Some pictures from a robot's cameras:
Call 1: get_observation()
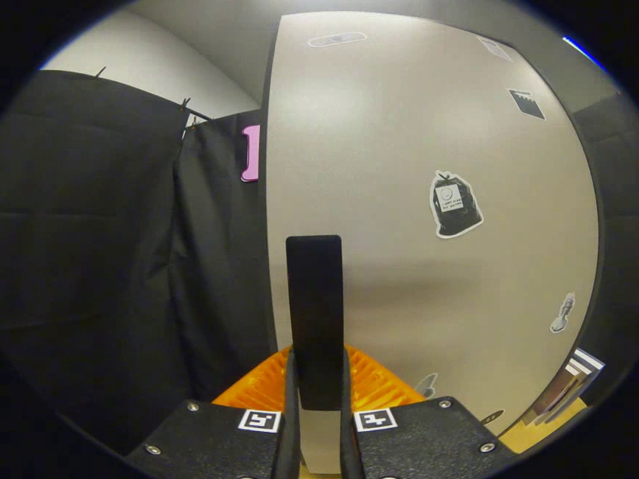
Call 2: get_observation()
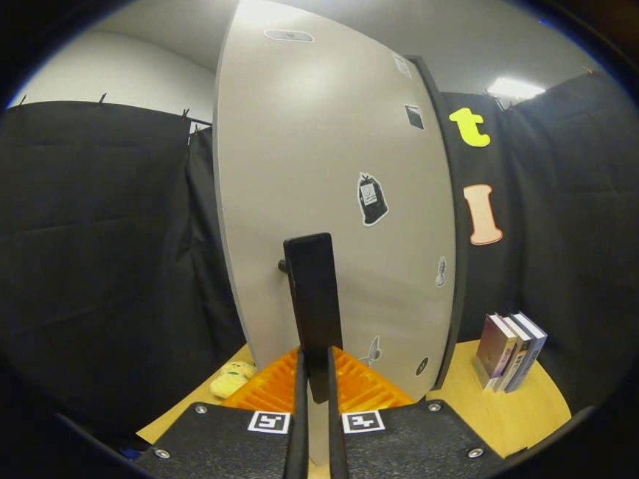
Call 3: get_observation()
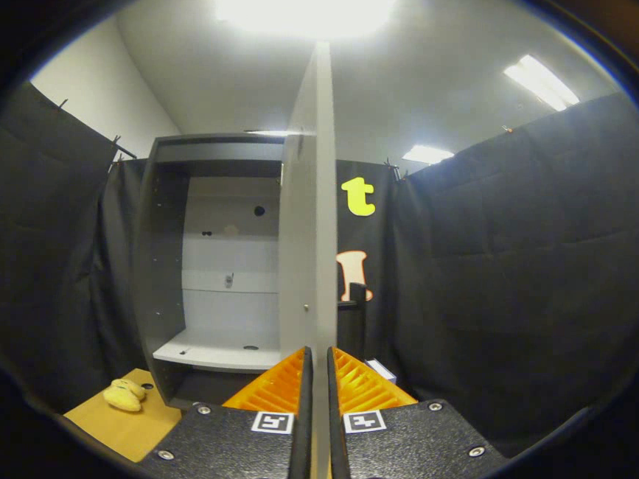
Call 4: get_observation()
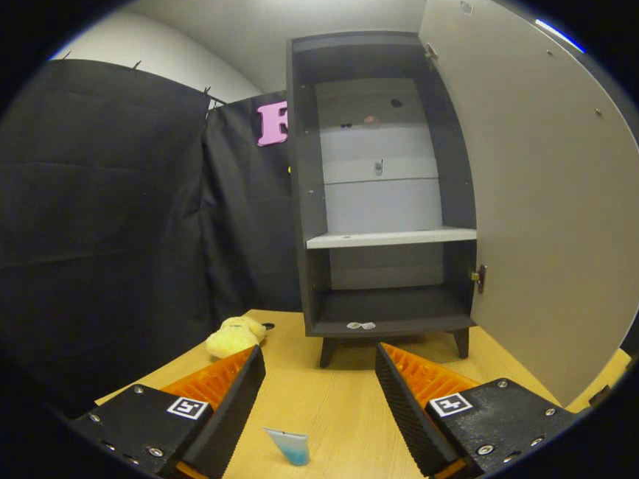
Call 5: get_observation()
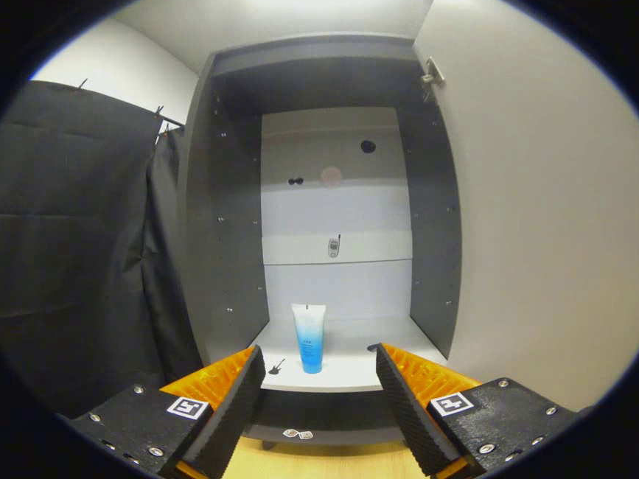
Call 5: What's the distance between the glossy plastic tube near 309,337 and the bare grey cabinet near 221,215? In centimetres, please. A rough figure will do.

25 centimetres.

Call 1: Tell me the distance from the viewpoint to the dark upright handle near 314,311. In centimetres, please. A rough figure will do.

13 centimetres.

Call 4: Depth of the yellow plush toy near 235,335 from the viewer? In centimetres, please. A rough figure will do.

48 centimetres.

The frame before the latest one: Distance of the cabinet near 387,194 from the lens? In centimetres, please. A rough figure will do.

68 centimetres.

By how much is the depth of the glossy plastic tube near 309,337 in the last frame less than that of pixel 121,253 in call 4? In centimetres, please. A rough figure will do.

39 centimetres.

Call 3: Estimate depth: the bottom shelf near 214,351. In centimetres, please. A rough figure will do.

53 centimetres.

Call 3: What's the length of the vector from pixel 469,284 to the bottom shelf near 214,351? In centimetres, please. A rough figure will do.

98 centimetres.

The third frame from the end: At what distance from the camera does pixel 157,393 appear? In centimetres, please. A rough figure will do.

55 centimetres.

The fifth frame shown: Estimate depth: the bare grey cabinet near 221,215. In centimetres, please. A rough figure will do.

36 centimetres.

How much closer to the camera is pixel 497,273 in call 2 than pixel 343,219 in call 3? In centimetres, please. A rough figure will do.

55 centimetres.

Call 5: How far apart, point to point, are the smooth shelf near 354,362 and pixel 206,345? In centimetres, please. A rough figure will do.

23 centimetres.

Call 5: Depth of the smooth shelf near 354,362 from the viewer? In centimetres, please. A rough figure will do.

34 centimetres.

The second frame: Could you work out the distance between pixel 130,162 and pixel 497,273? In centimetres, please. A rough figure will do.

178 centimetres.

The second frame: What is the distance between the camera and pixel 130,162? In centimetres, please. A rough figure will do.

87 centimetres.

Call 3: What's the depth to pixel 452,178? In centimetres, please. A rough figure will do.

103 centimetres.

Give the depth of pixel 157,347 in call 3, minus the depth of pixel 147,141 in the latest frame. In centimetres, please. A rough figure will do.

-44 centimetres.

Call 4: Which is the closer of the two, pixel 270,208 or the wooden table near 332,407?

The wooden table near 332,407.

